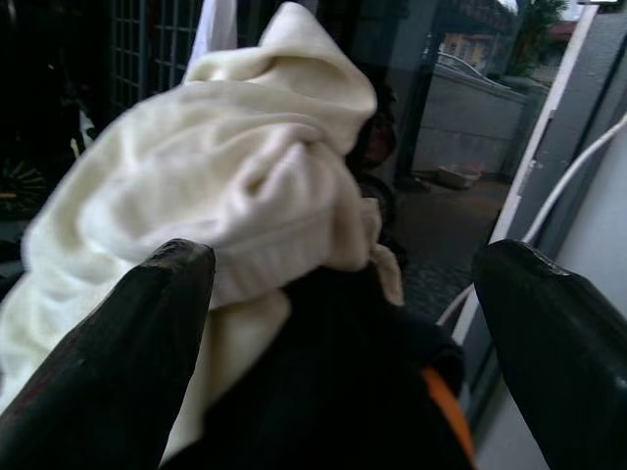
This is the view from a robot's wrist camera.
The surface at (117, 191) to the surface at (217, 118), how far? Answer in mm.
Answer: roughly 49 mm
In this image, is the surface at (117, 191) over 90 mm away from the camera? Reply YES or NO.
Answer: YES
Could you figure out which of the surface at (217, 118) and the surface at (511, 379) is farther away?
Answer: The more distant is the surface at (217, 118).
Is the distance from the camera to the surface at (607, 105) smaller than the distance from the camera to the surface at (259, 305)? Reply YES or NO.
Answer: NO
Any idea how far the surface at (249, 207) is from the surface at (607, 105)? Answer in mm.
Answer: Roughly 696 mm in a straight line.
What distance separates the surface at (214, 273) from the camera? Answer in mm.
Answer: Its depth is about 100 mm.
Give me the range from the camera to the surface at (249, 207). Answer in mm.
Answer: That's 113 mm.
